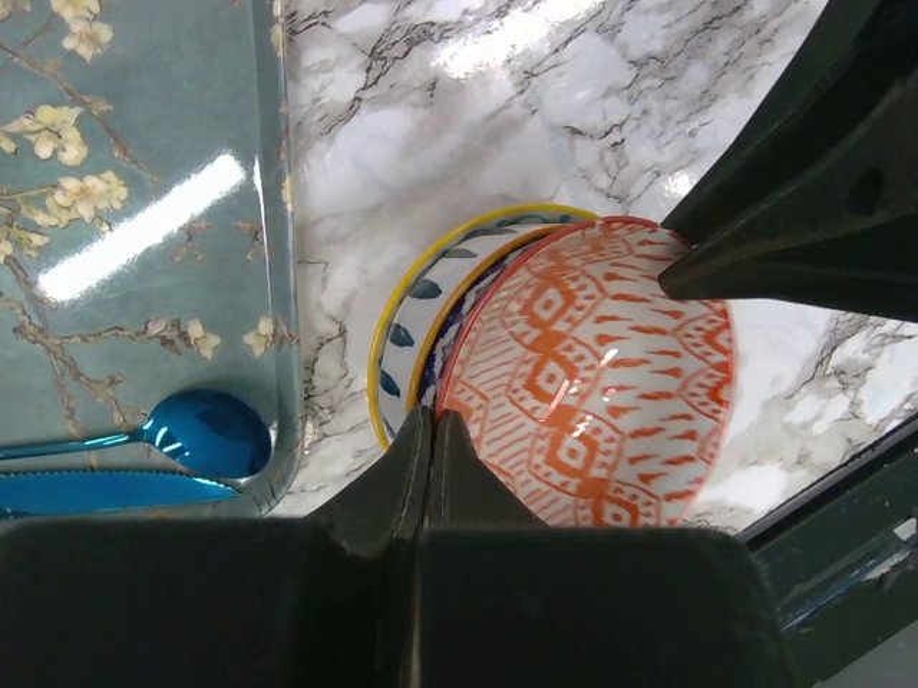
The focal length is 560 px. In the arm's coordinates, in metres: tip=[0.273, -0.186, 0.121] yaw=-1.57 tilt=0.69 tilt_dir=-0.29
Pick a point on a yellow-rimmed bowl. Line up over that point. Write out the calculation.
Yellow-rimmed bowl: pixel (441, 275)
Going straight down, the gripper lands at: (395, 345)
Error right in the image: about 0.007 m
Error up in the image: about 0.036 m
Image right, in the arm's axes = (cos(yaw), sin(yaw)) = (cos(-1.57), sin(-1.57)) = (0.001, -1.000)
Image up, in the arm's axes = (-sin(yaw), cos(yaw)) = (1.000, 0.001)
Move = error right * image right + error up * image up = 0.007 * (0.001, -1.000) + 0.036 * (1.000, 0.001) = (0.036, -0.007) m
Goal = tip + move = (0.273, -0.186) + (0.036, -0.007) = (0.309, -0.193) m
Length of the move = sqrt(0.036^2 + (-0.007)^2) = 0.037 m
Already lined up (within 0.02 m)? 0.037 >= 0.02, so no
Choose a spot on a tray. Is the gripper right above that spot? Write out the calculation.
Tray: pixel (148, 261)
Going straight down, the gripper lands at: (395, 345)
Error right in the image: about -0.094 m
Error up in the image: about 0.039 m
Image right, in the arm's axes = (cos(yaw), sin(yaw)) = (cos(-1.57), sin(-1.57)) = (0.001, -1.000)
Image up, in the arm's axes = (-sin(yaw), cos(yaw)) = (1.000, 0.001)
Move = error right * image right + error up * image up = -0.094 * (0.001, -1.000) + 0.039 * (1.000, 0.001) = (0.039, 0.094) m
Goal = tip + move = (0.273, -0.186) + (0.039, 0.094) = (0.312, -0.092) m
Length of the move = sqrt(0.039^2 + 0.094^2) = 0.102 m
Lined up (within 0.02 m)? 0.102 >= 0.02, so no
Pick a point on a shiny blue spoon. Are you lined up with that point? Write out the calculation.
Shiny blue spoon: pixel (208, 430)
Going straight down, the gripper lands at: (395, 345)
Error right in the image: about -0.074 m
Error up in the image: about -0.024 m
Image right, in the arm's axes = (cos(yaw), sin(yaw)) = (cos(-1.57), sin(-1.57)) = (0.001, -1.000)
Image up, in the arm's axes = (-sin(yaw), cos(yaw)) = (1.000, 0.001)
Move = error right * image right + error up * image up = -0.074 * (0.001, -1.000) + (-0.024) * (1.000, 0.001) = (-0.024, 0.074) m
Goal = tip + move = (0.273, -0.186) + (-0.024, 0.074) = (0.249, -0.112) m
Length of the move = sqrt((-0.024)^2 + 0.074^2) = 0.078 m
Lined up (within 0.02 m)? 0.078 >= 0.02, so no
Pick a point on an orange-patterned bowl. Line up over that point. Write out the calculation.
Orange-patterned bowl: pixel (588, 380)
Going straight down, the gripper lands at: (395, 345)
Error right in the image: about 0.064 m
Error up in the image: about -0.005 m
Image right, in the arm's axes = (cos(yaw), sin(yaw)) = (cos(-1.57), sin(-1.57)) = (0.001, -1.000)
Image up, in the arm's axes = (-sin(yaw), cos(yaw)) = (1.000, 0.001)
Move = error right * image right + error up * image up = 0.064 * (0.001, -1.000) + (-0.005) * (1.000, 0.001) = (-0.005, -0.064) m
Goal = tip + move = (0.273, -0.186) + (-0.005, -0.064) = (0.268, -0.250) m
Length of the move = sqrt((-0.005)^2 + (-0.064)^2) = 0.064 m
Already lined up (within 0.02 m)? 0.064 >= 0.02, so no
